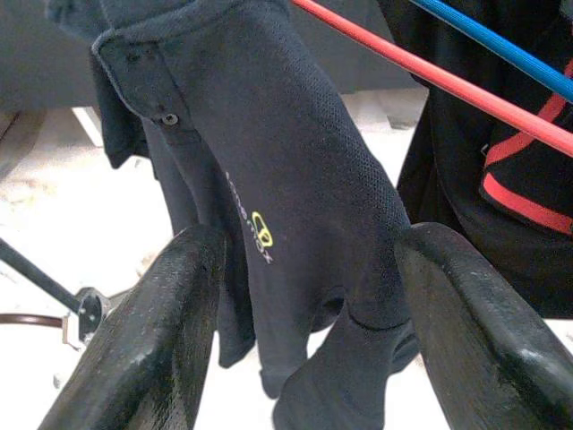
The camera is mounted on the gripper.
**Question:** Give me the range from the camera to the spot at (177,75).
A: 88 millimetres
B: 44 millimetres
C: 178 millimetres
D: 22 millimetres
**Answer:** C

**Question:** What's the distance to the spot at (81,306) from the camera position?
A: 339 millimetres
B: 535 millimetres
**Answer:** B

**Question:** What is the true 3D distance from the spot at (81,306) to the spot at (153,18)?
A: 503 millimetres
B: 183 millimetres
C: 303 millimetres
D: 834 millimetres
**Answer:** A

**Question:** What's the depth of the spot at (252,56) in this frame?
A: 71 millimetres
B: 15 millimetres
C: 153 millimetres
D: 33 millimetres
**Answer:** C

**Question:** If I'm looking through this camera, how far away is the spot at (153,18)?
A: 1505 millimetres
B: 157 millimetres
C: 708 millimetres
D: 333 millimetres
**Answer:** B

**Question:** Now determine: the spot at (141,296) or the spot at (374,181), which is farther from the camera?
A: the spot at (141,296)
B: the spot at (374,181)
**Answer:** B

